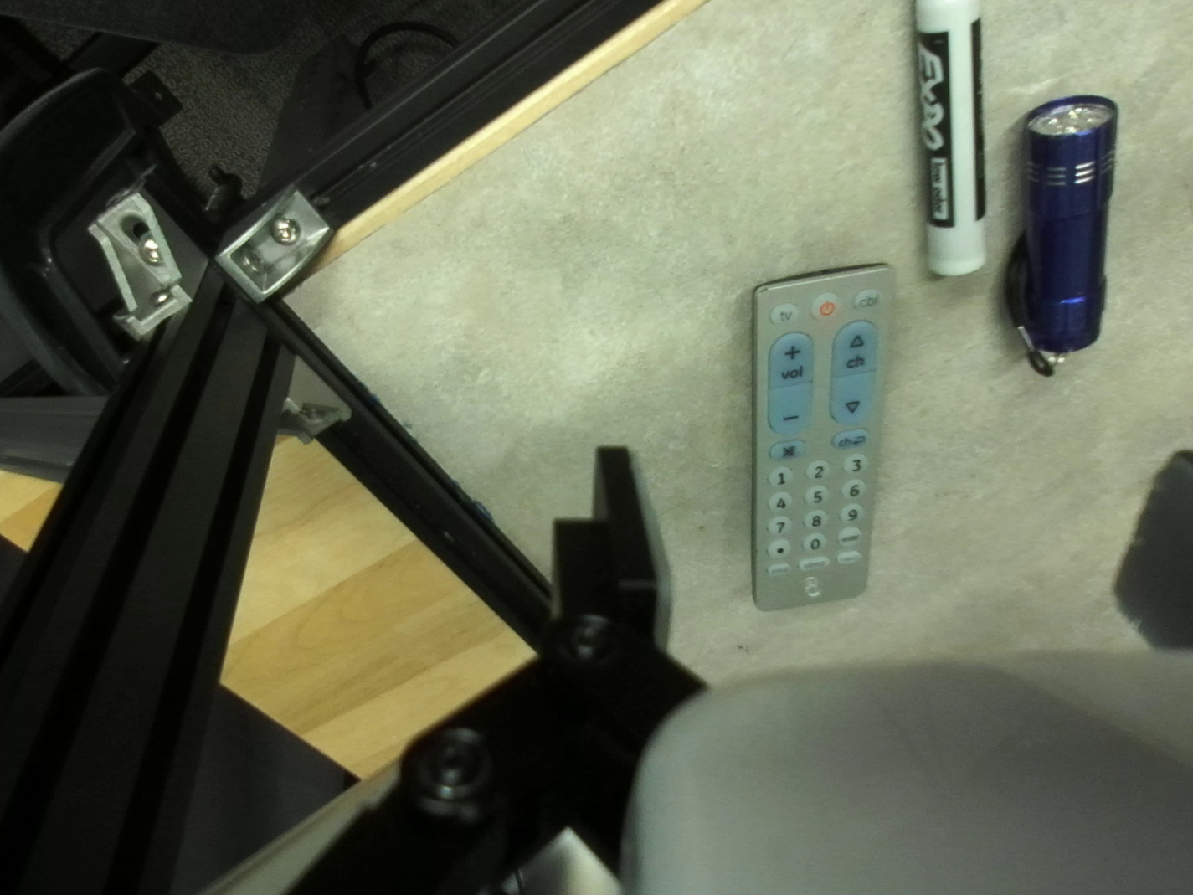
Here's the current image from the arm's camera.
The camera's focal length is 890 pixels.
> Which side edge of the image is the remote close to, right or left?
right
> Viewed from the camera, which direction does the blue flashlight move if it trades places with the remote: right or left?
left
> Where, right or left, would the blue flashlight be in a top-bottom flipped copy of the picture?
right
